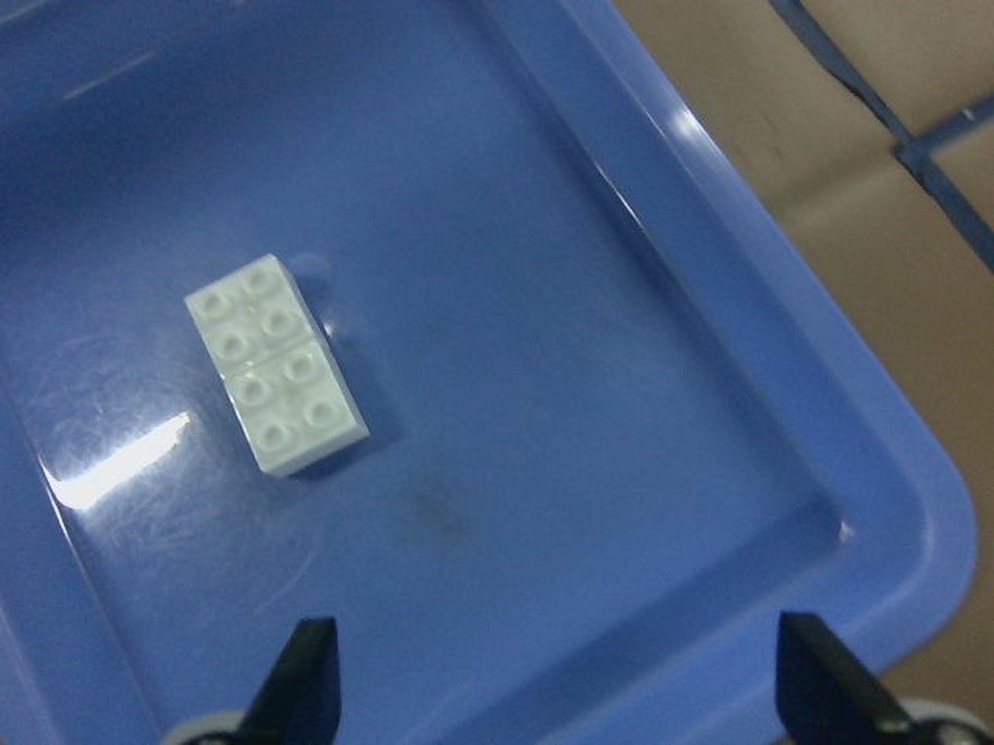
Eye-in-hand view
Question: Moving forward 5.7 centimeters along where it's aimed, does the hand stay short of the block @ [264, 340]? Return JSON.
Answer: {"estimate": true}

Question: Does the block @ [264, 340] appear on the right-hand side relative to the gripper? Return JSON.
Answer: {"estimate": false}

